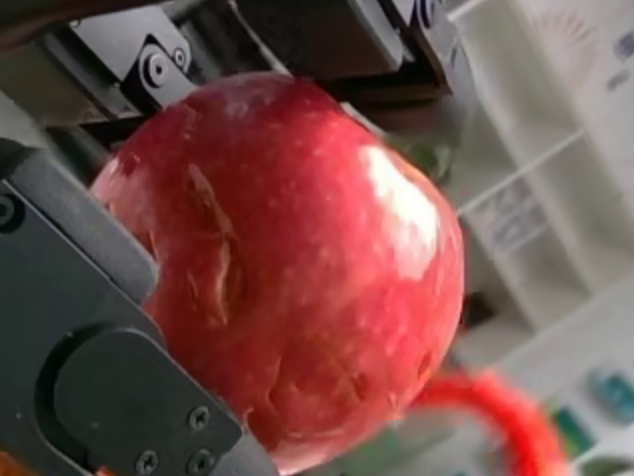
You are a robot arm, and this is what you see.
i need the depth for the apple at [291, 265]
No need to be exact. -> Looks like 13 cm.
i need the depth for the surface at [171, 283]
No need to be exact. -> Looks like 13 cm.
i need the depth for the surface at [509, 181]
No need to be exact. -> Looks like 361 cm.
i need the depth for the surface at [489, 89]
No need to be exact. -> Looks like 359 cm.
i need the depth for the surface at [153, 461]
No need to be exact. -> Looks like 11 cm.
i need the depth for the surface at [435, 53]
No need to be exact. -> Looks like 14 cm.
